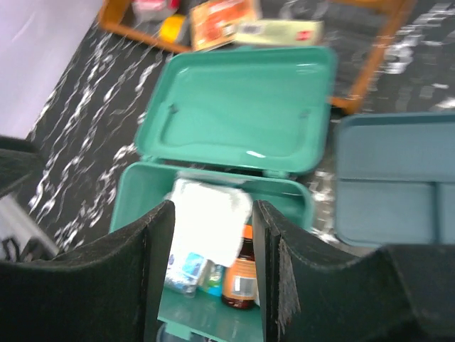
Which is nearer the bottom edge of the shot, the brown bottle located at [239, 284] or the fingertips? the brown bottle located at [239, 284]
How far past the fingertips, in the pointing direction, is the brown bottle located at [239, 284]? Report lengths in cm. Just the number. 2.8
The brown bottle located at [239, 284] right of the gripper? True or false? true
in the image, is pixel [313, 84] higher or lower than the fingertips higher
